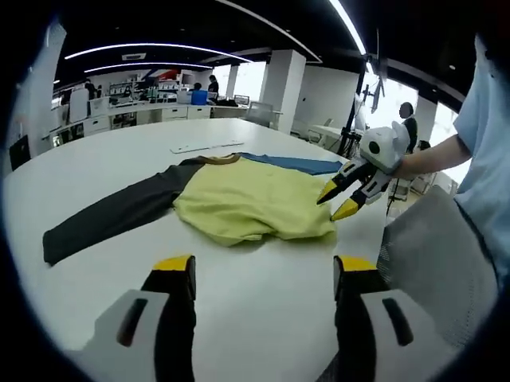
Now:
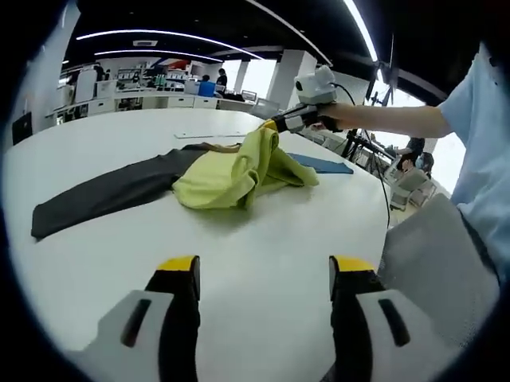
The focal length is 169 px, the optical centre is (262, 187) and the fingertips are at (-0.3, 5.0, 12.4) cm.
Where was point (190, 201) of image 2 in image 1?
[191, 217]
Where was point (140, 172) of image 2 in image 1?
[141, 191]
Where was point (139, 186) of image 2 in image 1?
[141, 206]
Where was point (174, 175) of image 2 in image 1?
[174, 192]
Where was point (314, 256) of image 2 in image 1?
[315, 259]
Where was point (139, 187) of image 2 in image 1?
[142, 207]
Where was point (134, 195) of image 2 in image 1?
[137, 215]
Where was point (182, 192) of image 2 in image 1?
[183, 209]
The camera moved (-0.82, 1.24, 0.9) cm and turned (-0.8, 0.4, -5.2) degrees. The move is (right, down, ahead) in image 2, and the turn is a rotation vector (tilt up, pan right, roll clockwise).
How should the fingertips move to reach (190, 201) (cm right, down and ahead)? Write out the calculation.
In image 1: (191, 217)
Lens distortion: small
Corrected for the turn = (191, 217) rotated by (0.8, -0.4, 5.2) degrees = (187, 208)
Parallax in y = 208 - 201 = 7 px, too small to triangulate
Estimated depth ≈ 22.9 cm
Right of the camera ≈ -10.4 cm
Down from the camera ≈ 2.1 cm
Offset = (right, down, depth) - fingertips = (-10.4, 2.1, 22.9) - (-0.3, 5.0, 12.4) = (-10.1, -2.9, 10.5) cm
Between the fingers? no
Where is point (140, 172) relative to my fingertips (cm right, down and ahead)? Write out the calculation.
In image 1: (141, 191)
Lens distortion: too large to triangulate
Estimated depth ≈ 25.1 cm
Right of the camera ≈ -22.6 cm
Down from the camera ≈ -2.8 cm
Offset = (right, down, depth) - fingertips = (-22.6, -2.8, 25.1) - (-0.3, 5.0, 12.4) = (-22.3, -7.8, 12.7) cm
Between the fingers? no
